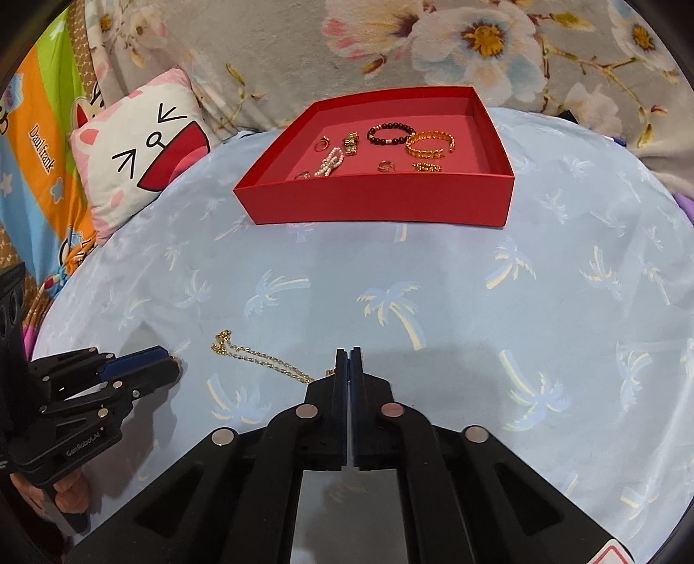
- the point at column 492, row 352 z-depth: 0.13 meters
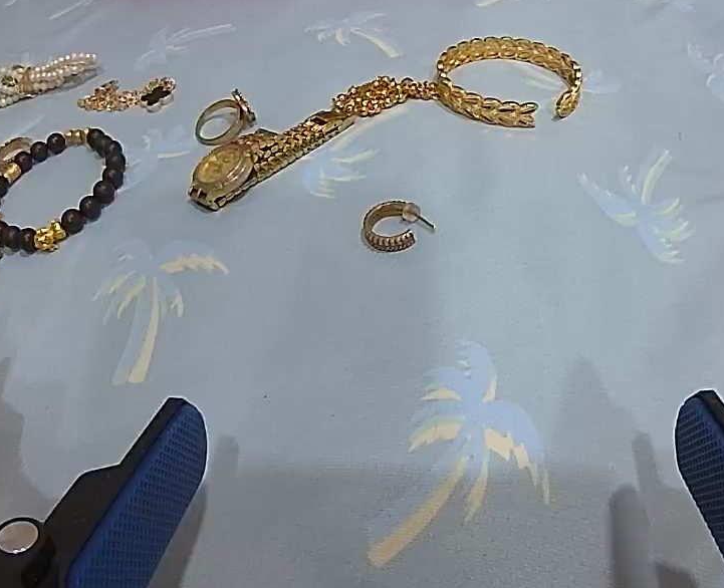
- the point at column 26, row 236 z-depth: 0.19 meters
